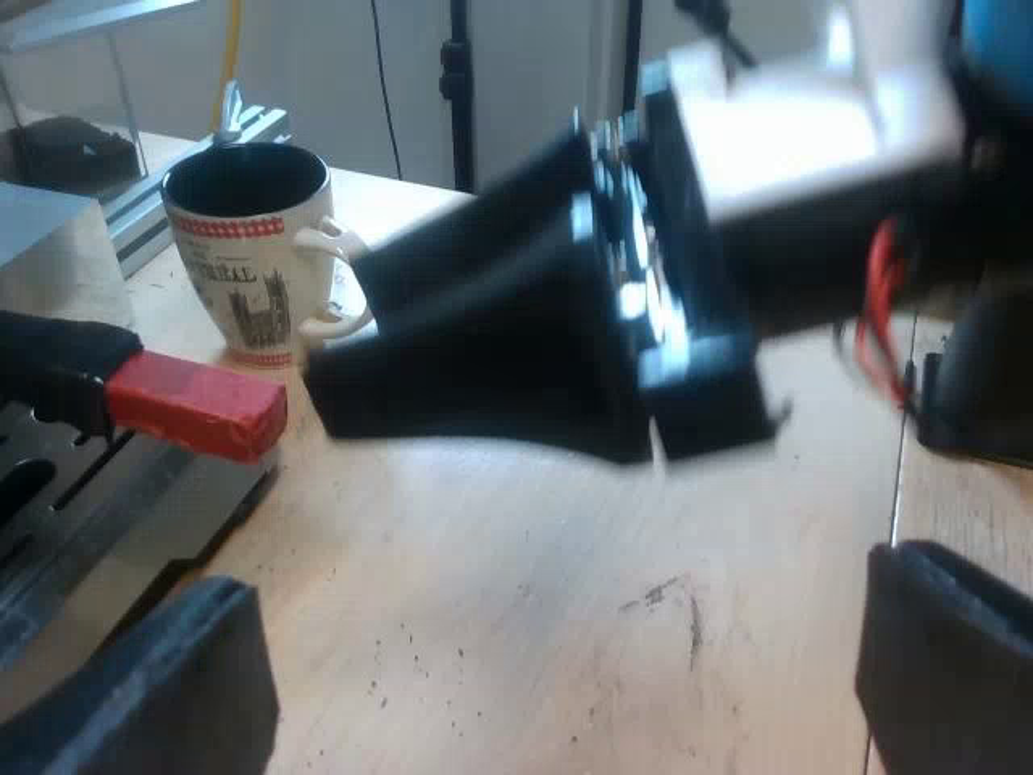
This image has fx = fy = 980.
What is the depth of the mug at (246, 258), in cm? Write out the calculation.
Physical span: about 7.6 cm
Endpoints: (192, 283), (332, 219)
Span in pixels = sqrt((332 - 192)^2 + (283 - 219)^2) = 154 px
Distance from the camera = focal length * physical span / span in pixels = 980 * 7.6 / 154 = 48.4 cm
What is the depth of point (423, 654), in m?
0.388
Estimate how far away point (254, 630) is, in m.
0.117
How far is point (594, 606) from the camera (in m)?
0.409
